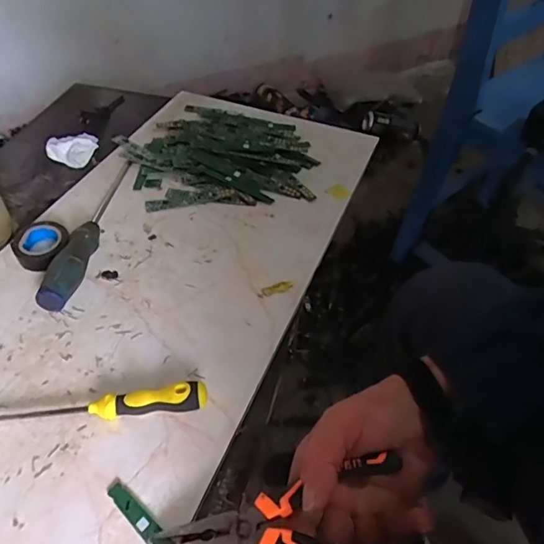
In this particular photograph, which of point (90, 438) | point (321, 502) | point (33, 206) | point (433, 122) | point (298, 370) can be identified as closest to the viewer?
point (321, 502)

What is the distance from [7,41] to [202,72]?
0.48 m

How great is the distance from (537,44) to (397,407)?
2.117 feet

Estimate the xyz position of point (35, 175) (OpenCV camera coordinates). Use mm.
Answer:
(-284, -116, 591)

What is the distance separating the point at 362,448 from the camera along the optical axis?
0.30 metres

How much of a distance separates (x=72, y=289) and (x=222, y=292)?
133mm

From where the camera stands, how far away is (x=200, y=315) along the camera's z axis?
44.4 cm

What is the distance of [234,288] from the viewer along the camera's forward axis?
0.47m

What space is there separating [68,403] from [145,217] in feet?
0.73

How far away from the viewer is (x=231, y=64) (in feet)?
4.30

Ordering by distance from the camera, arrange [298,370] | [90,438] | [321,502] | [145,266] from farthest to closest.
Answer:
[298,370] > [145,266] > [90,438] > [321,502]

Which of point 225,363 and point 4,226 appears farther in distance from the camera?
point 4,226

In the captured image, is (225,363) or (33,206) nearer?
(225,363)

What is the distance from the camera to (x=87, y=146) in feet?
1.98

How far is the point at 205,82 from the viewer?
132.4 centimetres

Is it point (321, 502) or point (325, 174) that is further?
point (325, 174)

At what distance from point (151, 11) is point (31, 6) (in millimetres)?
286

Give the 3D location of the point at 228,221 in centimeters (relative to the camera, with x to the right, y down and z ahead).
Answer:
(-4.7, -5.5, 53.3)

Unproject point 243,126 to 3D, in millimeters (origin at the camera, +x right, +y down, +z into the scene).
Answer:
(-37, -186, 631)

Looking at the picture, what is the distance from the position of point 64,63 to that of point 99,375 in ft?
3.54

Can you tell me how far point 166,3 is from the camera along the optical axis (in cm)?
125.3

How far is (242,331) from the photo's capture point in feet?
1.43

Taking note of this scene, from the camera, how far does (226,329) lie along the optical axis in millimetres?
436
